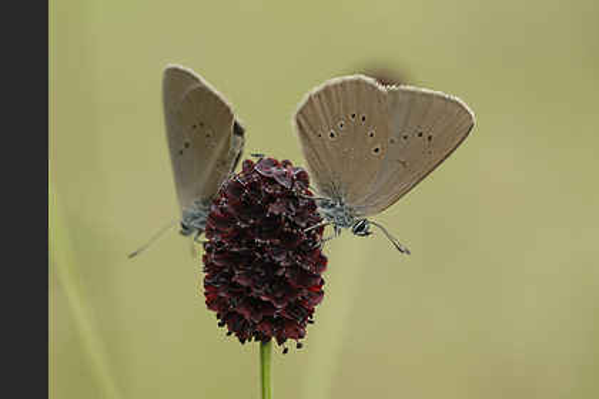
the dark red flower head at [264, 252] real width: 1.3 cm.
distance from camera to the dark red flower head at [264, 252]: 12.1 cm.
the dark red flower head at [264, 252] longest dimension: 1.9 cm.
